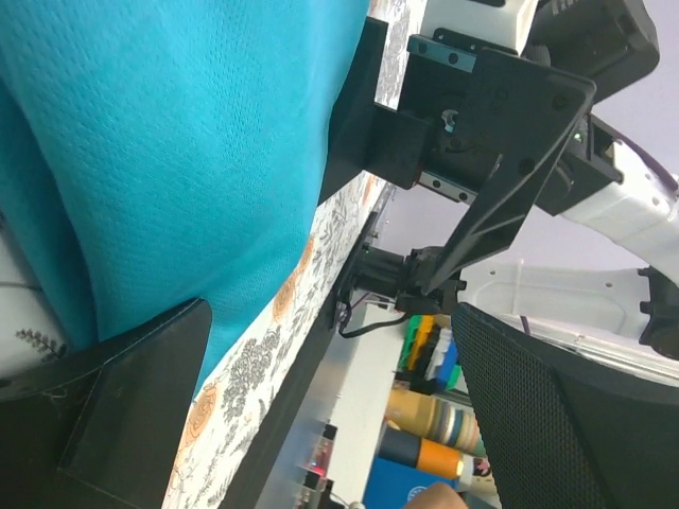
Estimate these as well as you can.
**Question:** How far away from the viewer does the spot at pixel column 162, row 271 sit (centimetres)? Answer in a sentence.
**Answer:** The estimated depth of the spot at pixel column 162, row 271 from the camera is 11.6 centimetres.

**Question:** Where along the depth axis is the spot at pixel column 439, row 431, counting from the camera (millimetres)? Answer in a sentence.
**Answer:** The depth of the spot at pixel column 439, row 431 is 2777 millimetres.

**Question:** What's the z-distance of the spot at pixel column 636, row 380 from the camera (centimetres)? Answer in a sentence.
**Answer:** Along the camera's viewing axis, the spot at pixel column 636, row 380 is 7.9 centimetres out.

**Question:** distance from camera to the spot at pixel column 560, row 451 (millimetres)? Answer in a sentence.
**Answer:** The spot at pixel column 560, row 451 lies at roughly 78 millimetres from the camera.

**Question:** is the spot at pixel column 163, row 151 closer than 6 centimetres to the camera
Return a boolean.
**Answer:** False

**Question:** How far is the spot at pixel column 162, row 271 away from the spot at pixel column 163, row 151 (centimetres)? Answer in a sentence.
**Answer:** The real-world distance between the spot at pixel column 162, row 271 and the spot at pixel column 163, row 151 is approximately 3.5 centimetres.

